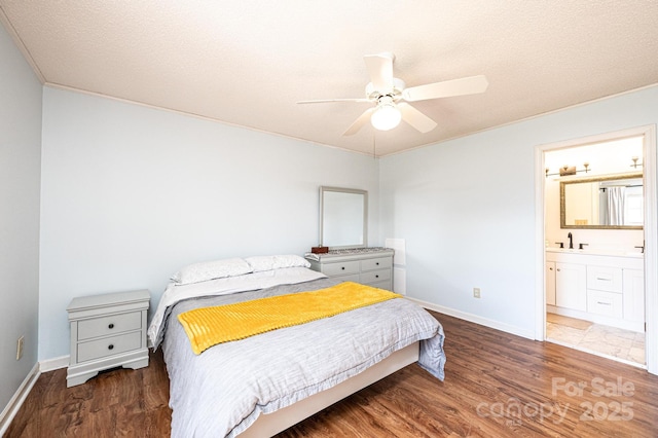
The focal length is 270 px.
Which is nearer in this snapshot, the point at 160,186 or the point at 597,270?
the point at 160,186

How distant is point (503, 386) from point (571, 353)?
111cm

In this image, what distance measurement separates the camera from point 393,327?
73.6 inches

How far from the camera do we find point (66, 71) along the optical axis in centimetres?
207

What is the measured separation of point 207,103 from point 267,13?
1.39 meters

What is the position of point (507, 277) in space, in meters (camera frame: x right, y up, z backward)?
(2.07, -0.68, -3.14)

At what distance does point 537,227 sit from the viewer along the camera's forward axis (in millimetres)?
2898

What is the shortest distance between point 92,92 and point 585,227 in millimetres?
6032

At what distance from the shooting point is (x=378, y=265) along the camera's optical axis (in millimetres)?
3947

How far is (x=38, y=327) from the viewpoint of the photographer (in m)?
2.20

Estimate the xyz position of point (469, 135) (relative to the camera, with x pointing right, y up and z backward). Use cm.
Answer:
(182, 108, -350)

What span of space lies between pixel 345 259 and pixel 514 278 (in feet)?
6.43

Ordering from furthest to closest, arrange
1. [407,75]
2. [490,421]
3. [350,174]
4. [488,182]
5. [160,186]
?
[350,174], [488,182], [160,186], [407,75], [490,421]

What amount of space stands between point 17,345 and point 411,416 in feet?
8.91

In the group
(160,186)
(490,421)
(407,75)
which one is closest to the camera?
(490,421)

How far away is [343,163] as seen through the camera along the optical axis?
13.8ft

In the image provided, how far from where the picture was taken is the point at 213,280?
101 inches

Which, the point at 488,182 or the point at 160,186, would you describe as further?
the point at 488,182

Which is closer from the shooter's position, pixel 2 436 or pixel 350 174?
pixel 2 436

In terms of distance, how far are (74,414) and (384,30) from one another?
123 inches

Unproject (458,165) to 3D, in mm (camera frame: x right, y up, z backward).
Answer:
(1731, 724, -3625)

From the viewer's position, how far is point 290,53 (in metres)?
1.84

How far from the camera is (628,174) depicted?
3.48 metres
